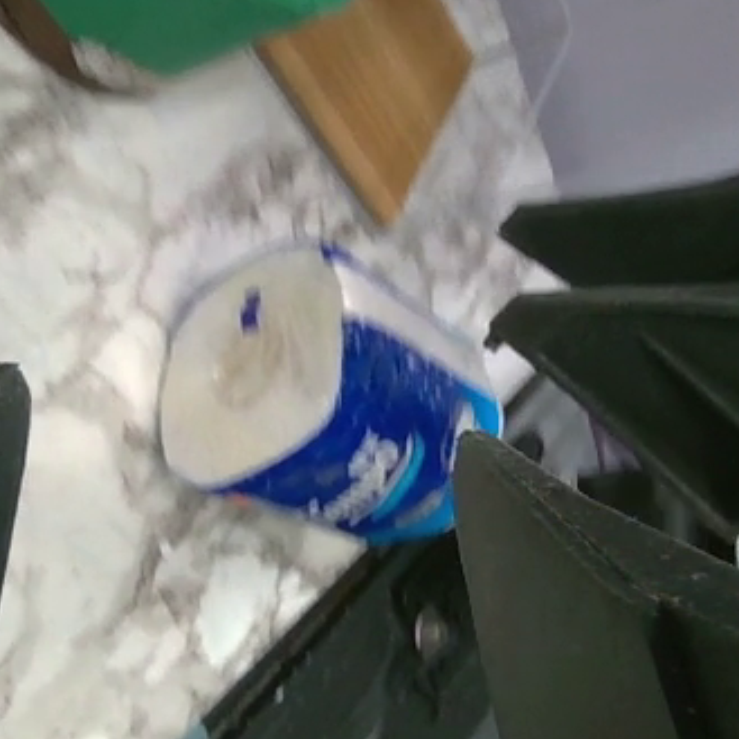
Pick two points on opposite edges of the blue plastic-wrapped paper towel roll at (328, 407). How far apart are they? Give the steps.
Physical size ≈ 10.0 cm
Edges: (295, 515), (370, 275)
Size in the image = √((370 - 295)² + (515 - 275)²) = 251 px
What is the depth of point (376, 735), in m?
0.461
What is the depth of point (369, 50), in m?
0.525
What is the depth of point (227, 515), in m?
0.410
